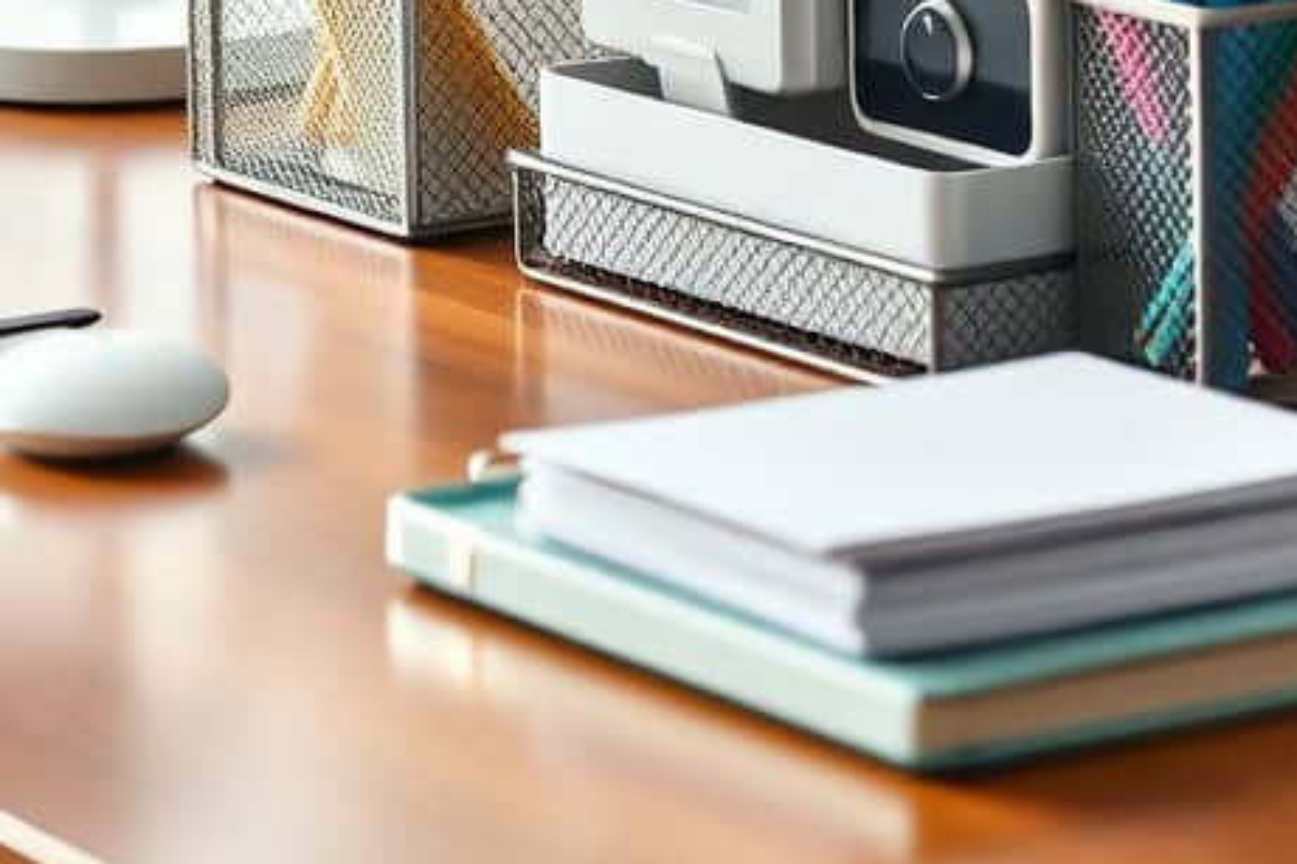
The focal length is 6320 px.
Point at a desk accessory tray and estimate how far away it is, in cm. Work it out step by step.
Position in the image: (794, 260)
Opposite edges: (510, 170), (1070, 296)
Span in the image = sqrt((1070 - 510)**2 + (296 - 170)**2) = 574 px
Actual span ~ 11.2 cm
Distance = focal length * actual span / span in the image = 6320 * 11.2 / 574 = 123.3 cm
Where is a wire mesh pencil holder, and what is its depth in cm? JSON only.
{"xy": [375, 15], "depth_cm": 135.4}
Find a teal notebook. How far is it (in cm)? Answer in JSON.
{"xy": [1011, 679], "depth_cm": 102.3}
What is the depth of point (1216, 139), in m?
1.174
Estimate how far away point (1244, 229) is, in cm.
118.7
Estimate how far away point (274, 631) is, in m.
1.089
